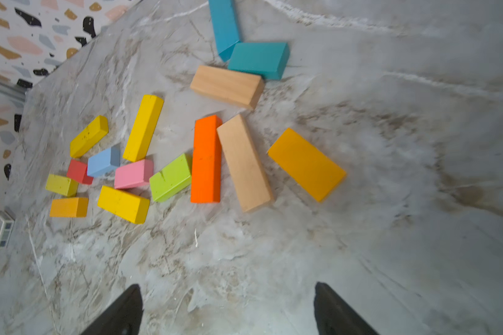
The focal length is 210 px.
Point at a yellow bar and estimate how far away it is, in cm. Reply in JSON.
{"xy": [95, 131], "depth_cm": 34.4}
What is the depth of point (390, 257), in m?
0.143
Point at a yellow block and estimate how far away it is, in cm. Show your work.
Pixel: (304, 162)
Edges: (278, 138), (333, 188)
Apparent size = sqrt((333 - 278)^2 + (188 - 138)^2) = 74 px
True size: about 5.9 cm
Depth = focal length * true size / apparent size = 210 * 5.9 / 74 = 16.7 cm
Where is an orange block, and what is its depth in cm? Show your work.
Pixel: (206, 185)
Edges: (205, 203), (207, 116)
Apparent size = sqrt((207 - 205)^2 + (203 - 116)^2) = 87 px
True size: about 8.9 cm
Depth = focal length * true size / apparent size = 210 * 8.9 / 87 = 21.5 cm
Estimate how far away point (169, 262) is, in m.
0.235
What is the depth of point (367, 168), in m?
0.159
